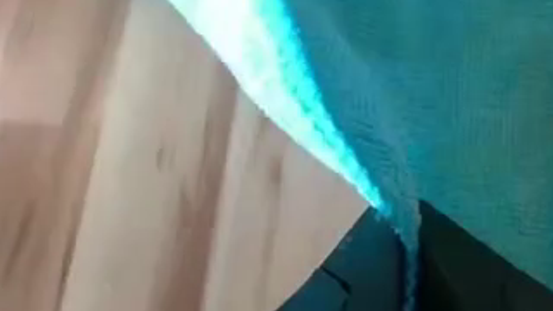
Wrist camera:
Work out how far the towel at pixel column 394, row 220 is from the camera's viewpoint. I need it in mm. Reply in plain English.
Approximately 91 millimeters.
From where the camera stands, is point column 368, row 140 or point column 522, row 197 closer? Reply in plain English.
Going with point column 368, row 140.
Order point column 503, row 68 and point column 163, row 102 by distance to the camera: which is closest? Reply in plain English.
Point column 503, row 68, I think.
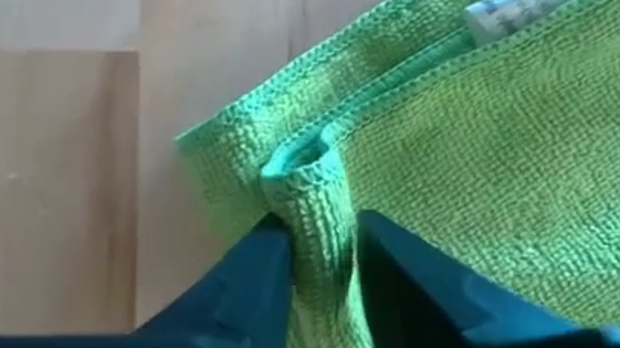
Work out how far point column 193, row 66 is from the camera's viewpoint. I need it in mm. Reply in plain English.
Approximately 132 millimeters.
